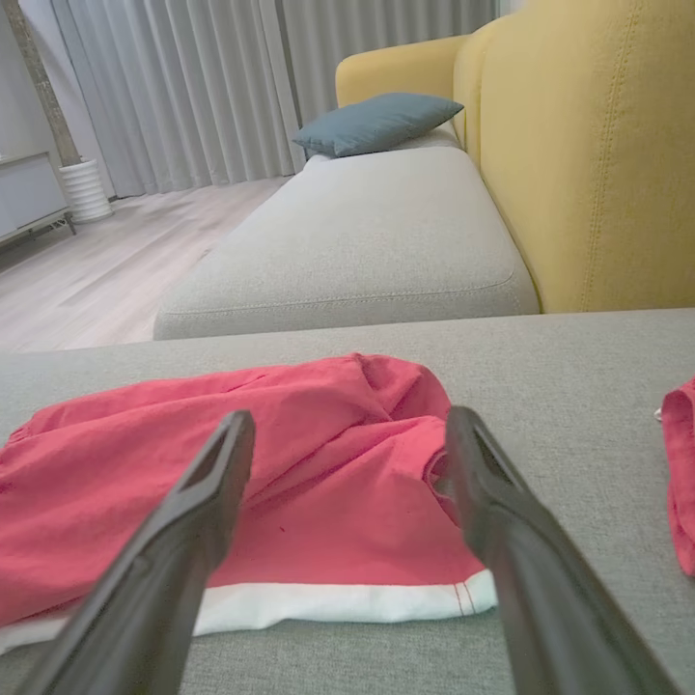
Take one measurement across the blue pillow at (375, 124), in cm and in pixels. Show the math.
True size: about 51.6 cm
Edges: (306, 147), (449, 100)
Size in the image = sqrt((449 - 306)^2 + (147 - 100)^2) = 151 px
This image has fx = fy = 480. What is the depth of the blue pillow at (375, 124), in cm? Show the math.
Depth = focal length * true size / size in the image = 480 * 51.6 / 151 = 164.0 cm
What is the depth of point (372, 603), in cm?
20.9
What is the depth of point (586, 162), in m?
0.482
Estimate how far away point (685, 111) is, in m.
0.413
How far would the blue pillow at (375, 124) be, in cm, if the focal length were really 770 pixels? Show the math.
Depth = focal length * true size / size in the image = 770 * 51.6 / 151 = 263.1 cm
